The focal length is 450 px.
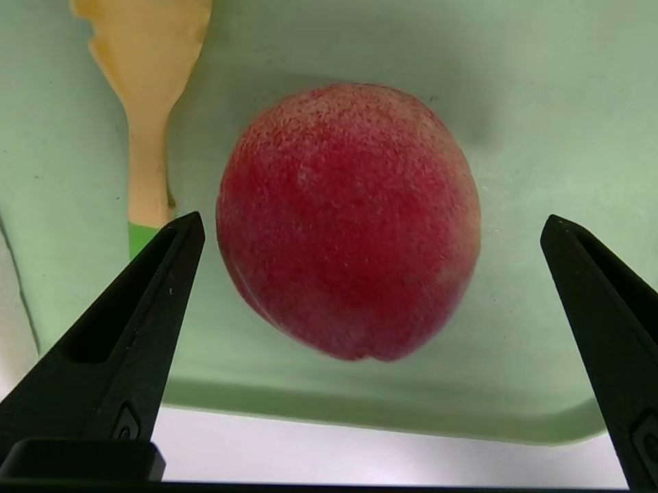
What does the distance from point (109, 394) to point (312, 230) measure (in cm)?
4.8

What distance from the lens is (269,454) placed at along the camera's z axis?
232 mm

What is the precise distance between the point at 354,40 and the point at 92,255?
128 mm

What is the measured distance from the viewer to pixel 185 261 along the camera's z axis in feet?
0.38

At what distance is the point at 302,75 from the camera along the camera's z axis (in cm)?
14.8

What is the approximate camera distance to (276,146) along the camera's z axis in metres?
0.10

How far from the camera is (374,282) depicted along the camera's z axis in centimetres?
9.5

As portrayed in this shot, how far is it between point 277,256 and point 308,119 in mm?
32

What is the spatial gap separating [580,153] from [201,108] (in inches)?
5.25

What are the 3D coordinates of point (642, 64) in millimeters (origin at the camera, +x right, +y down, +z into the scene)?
(102, -59, 144)

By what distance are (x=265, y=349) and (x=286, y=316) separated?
0.341 ft

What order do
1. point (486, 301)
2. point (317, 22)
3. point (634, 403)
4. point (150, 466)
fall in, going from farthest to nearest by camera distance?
point (486, 301) → point (317, 22) → point (634, 403) → point (150, 466)

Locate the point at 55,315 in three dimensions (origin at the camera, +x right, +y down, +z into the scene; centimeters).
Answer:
(-11.8, 3.0, 19.1)

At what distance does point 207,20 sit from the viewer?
5.29 inches

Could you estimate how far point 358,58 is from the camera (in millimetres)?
145

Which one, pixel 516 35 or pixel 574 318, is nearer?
pixel 574 318

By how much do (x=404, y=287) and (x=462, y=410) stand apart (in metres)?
0.14

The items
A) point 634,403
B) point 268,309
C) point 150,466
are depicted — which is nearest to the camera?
point 150,466

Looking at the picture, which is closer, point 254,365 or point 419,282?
point 419,282

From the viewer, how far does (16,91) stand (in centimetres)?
15.1

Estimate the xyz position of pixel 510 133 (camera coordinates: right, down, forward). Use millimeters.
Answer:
(63, -39, 155)

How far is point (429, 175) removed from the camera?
9.8cm

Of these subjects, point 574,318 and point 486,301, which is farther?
point 486,301
